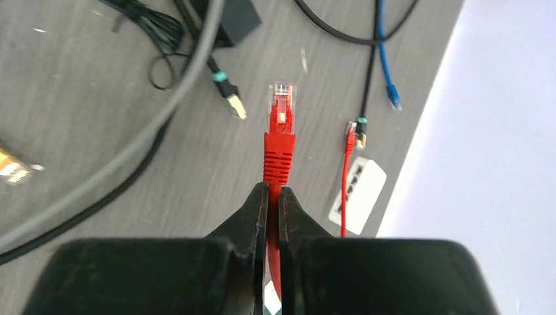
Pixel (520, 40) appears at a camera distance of 463 millimetres.
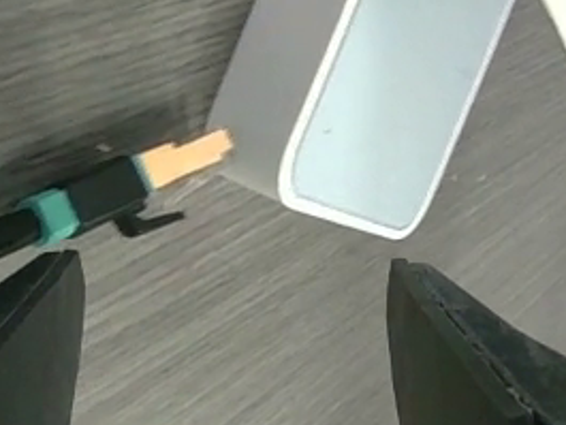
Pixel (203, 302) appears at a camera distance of 217 millimetres.
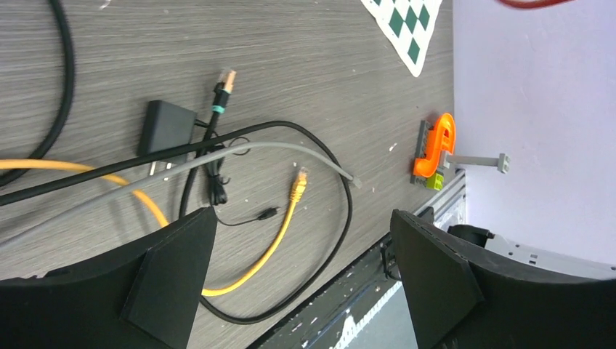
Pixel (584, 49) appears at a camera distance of 582 millimetres.
